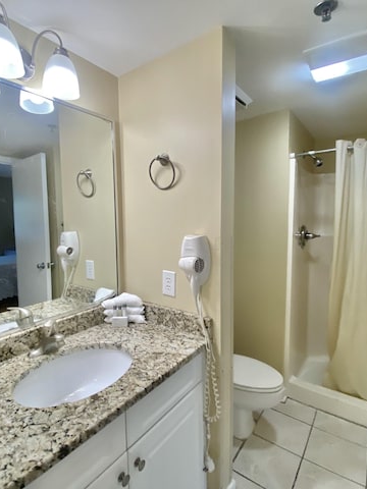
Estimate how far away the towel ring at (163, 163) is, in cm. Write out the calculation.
Opposite edges: (163, 153), (163, 190)
Real size ≈ 18.3 cm
Size in pixels = 190 − 153 = 37 px
Focal length ≈ 270 px
Distance from the camera = focal length × real size ÷ size in pixels = 270 × 18.3 ÷ 37 = 133.5 cm
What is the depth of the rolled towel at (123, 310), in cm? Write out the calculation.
Opposite edges: (103, 311), (144, 310)
Real size ≈ 22.0 cm
Size in pixels = √((144 − 103)² + (311 − 310)²) = 41 px
Distance from the camera = focal length × real size ÷ size in pixels = 270 × 22.0 ÷ 41 = 144.9 cm
